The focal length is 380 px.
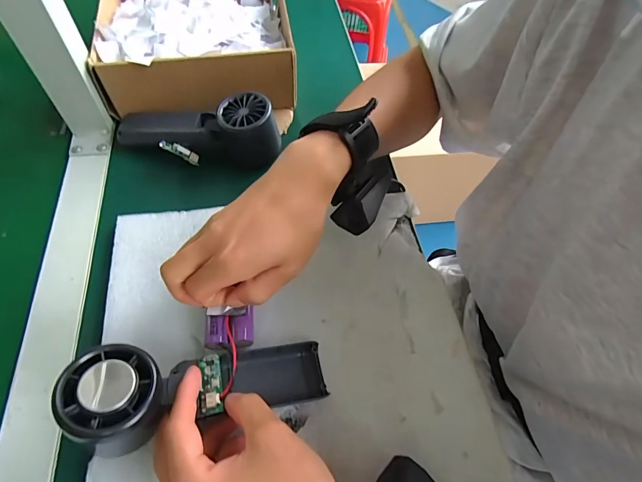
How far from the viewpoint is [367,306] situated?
315mm

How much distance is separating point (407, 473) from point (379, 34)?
1544mm

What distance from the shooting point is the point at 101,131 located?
1.335 feet

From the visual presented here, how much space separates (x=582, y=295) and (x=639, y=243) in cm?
4.0

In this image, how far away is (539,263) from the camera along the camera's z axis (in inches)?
10.30

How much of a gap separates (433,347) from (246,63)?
0.33m

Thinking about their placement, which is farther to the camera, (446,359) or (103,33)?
(103,33)

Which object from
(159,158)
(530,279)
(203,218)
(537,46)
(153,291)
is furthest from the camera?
(159,158)

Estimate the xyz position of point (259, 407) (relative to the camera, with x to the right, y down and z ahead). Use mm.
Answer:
(-38, 101, 225)

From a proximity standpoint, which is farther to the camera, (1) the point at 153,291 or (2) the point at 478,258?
(2) the point at 478,258

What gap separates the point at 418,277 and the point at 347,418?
132mm

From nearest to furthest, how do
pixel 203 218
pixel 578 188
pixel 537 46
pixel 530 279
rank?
pixel 578 188
pixel 537 46
pixel 530 279
pixel 203 218

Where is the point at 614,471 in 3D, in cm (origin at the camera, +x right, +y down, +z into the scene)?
(18.3, 14.5, 23.3)

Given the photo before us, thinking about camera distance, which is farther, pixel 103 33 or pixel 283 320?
pixel 103 33

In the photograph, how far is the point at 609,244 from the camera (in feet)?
0.68

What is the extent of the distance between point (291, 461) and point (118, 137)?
1.176ft

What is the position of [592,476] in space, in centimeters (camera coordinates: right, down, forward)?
(18.3, 15.9, 25.1)

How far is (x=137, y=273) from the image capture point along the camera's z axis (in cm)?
31.3

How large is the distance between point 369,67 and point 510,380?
1.09 meters

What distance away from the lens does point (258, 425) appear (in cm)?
21.0

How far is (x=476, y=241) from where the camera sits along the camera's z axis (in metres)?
0.36

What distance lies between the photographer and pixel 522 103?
273 millimetres

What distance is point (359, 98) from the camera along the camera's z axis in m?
0.34
